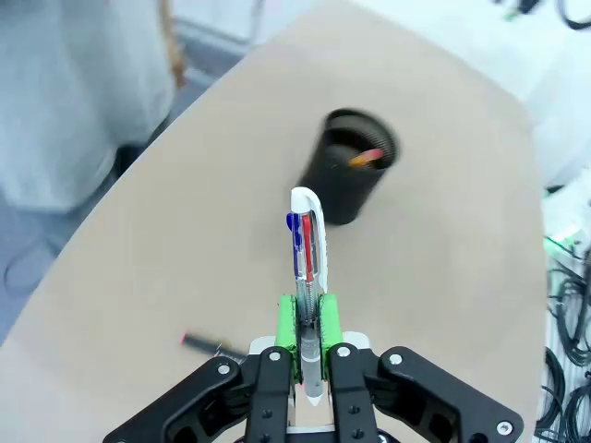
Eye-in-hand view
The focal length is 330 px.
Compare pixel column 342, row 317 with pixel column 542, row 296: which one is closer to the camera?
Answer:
Pixel column 342, row 317.
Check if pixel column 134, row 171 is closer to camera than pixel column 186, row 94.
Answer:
Yes.
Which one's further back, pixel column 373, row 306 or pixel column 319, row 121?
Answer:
Pixel column 319, row 121.
